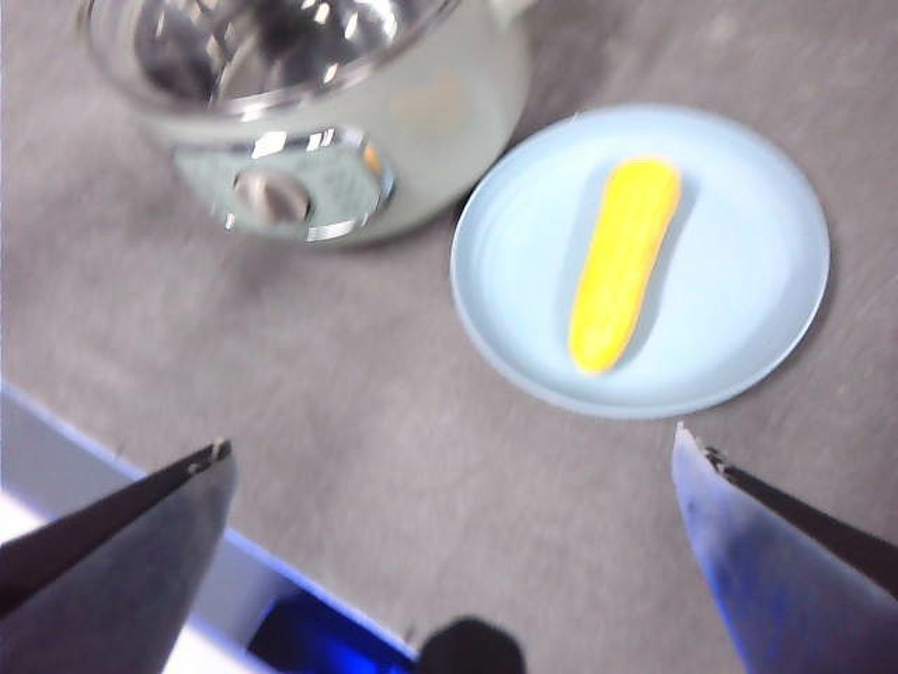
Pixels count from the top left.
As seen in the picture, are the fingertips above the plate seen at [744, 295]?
no

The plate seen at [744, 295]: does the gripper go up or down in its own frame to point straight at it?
down

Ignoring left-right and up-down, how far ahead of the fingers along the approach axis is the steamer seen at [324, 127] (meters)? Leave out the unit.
0.218

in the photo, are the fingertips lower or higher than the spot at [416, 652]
higher

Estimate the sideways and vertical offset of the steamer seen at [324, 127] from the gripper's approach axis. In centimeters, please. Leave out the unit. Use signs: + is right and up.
[-6.7, +5.5]

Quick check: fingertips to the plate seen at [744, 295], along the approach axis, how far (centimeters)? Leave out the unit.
22.0

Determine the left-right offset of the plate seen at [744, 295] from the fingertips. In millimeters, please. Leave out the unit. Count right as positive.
+158

